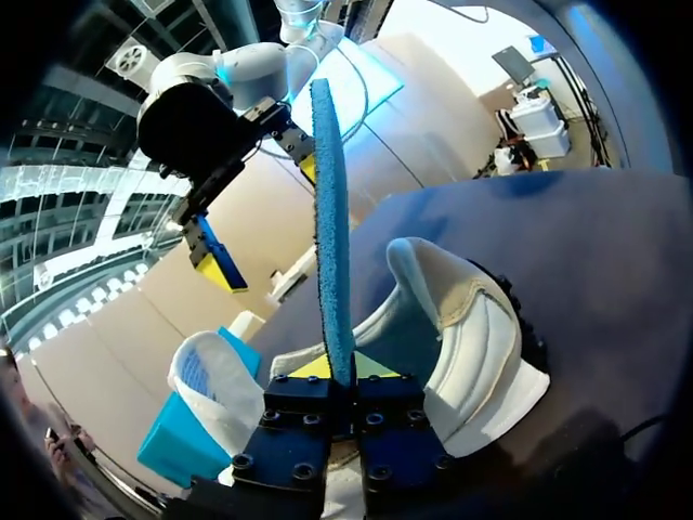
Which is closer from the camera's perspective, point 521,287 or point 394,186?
point 521,287

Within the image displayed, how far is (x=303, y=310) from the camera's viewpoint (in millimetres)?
586

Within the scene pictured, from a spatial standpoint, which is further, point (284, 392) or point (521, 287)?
point (521, 287)

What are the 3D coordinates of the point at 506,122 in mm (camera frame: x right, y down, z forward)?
(1768, -1558, 1664)

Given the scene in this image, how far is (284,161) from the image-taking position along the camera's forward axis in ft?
6.31

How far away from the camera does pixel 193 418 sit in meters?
0.25

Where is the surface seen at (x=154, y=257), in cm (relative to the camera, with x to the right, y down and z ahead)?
(-567.2, -24.5, 509.2)

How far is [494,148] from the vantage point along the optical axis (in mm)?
1986

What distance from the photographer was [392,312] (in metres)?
0.13

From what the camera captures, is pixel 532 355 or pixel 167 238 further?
pixel 167 238

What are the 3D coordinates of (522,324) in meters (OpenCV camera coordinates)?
(0.134, 0.044, 0.130)

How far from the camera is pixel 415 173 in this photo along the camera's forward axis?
75.93 inches

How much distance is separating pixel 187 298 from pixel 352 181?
6.704ft

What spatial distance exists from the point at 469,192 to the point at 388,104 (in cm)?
190.5

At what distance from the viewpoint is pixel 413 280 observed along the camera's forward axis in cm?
10.4

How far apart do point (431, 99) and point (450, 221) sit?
7.345 ft

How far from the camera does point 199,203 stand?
0.534ft

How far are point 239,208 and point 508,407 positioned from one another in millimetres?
2354

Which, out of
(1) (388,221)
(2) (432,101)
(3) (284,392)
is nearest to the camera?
(3) (284,392)

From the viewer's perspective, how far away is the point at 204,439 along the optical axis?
230 millimetres

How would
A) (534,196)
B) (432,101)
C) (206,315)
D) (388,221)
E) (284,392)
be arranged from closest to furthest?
(284,392) < (534,196) < (388,221) < (432,101) < (206,315)

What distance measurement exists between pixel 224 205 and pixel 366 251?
6.612ft

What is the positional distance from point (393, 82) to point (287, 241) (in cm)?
170.9
